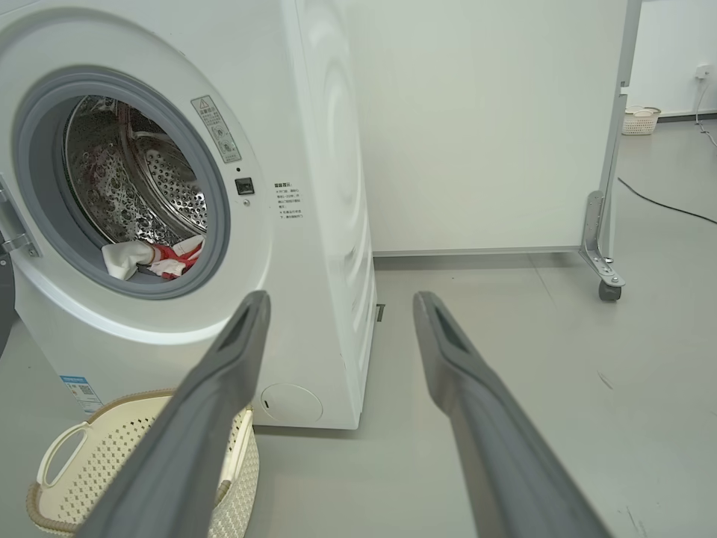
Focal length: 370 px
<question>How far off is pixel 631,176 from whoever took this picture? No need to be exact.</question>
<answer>1.63 m.</answer>
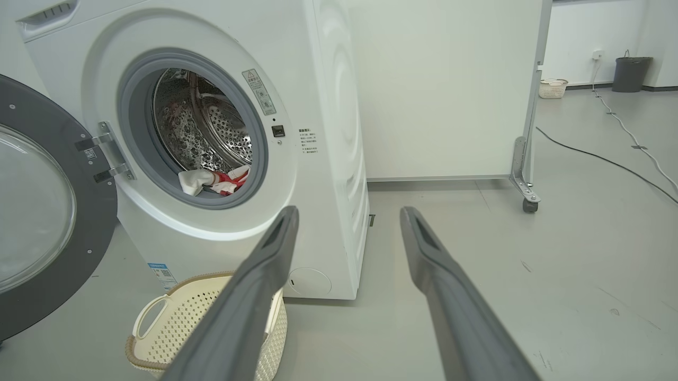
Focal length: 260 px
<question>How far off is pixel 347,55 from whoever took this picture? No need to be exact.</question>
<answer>0.63 m.</answer>
